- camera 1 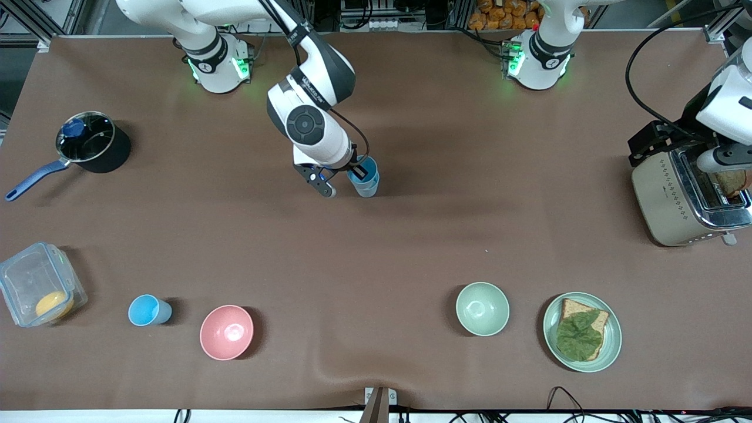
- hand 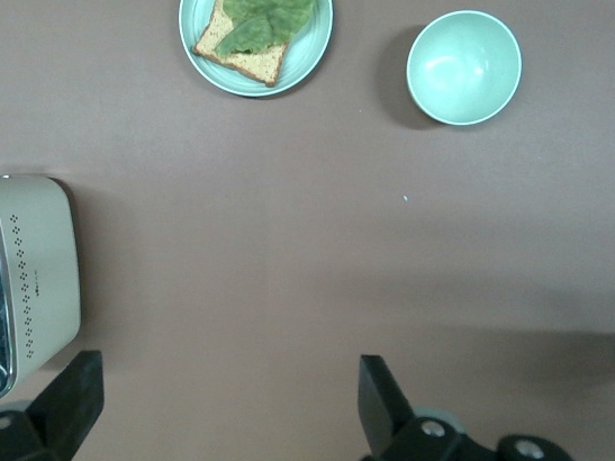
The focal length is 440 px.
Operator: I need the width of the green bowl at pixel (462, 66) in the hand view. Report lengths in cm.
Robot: 13.5 cm
